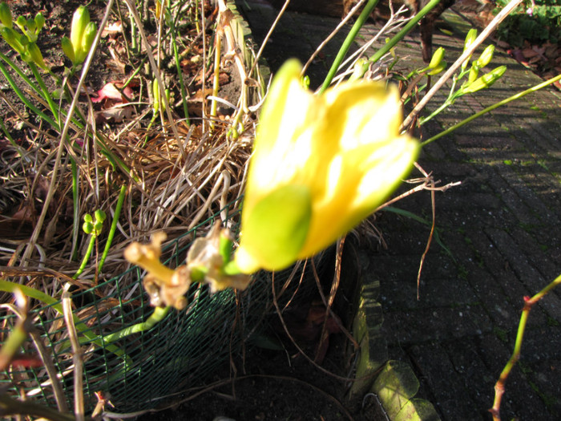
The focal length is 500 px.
**Question:** The flower petal at 275,229 — how wide is it in reality (m)?
**Answer:** 0.015

**Question:** With the gripper opened to 0.059 m, will the yellow flower at 318,167 fit between the fingers?
**Answer:** Yes.

**Question:** From the camera, how far is the yellow flower at 318,167 (m)?
**Answer:** 0.111

**Question:** What is the real-world size of the yellow flower at 318,167 at its longest (m)?
**Answer:** 0.051

